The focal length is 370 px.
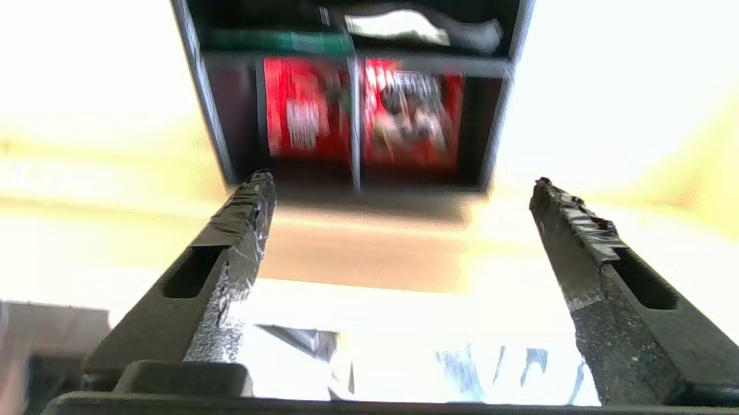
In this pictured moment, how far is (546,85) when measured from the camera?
9.40 inches

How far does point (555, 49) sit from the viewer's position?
0.228 m

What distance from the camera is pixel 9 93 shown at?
0.254 metres

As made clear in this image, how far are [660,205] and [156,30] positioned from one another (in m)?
0.371

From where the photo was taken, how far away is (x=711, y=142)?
24.9cm

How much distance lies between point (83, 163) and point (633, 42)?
382mm

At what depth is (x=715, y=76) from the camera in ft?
0.764

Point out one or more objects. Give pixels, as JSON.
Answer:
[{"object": "box", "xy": [358, 104]}]

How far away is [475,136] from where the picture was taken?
0.227 metres

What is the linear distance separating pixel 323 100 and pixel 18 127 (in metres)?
0.228

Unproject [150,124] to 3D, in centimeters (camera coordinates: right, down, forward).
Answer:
(-15.8, -6.0, 26.3)

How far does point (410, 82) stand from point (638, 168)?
0.585ft

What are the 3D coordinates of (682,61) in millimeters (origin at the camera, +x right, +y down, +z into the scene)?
(196, -93, 230)

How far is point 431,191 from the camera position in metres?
0.244

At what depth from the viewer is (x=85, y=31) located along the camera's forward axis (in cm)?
23.4
